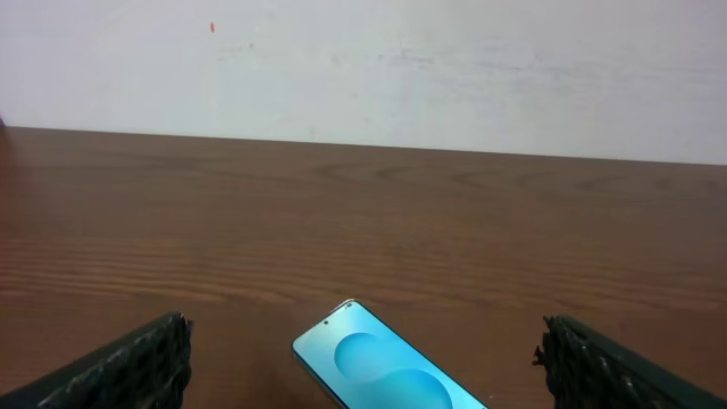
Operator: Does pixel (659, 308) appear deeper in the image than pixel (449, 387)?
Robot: Yes
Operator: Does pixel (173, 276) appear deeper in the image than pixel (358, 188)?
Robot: No
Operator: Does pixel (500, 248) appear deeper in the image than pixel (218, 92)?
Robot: No
